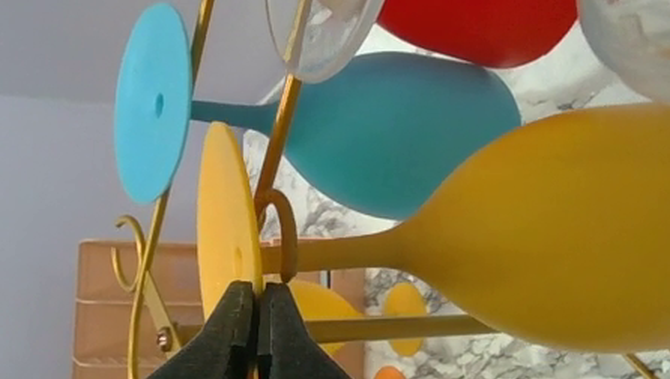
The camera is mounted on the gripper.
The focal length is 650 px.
Query: Could you figure out which of point (346, 103) and point (122, 206) is farther away? Reply in plain English.
Result: Point (122, 206) is further.
Query: how far is point (93, 185) from point (122, 206) in real life
Reply in plain English.
Result: Around 5.6 centimeters.
Query: In the actual world, point (457, 62) is how far from point (48, 151)? Reply in plain English.
Result: About 86.9 centimeters apart.
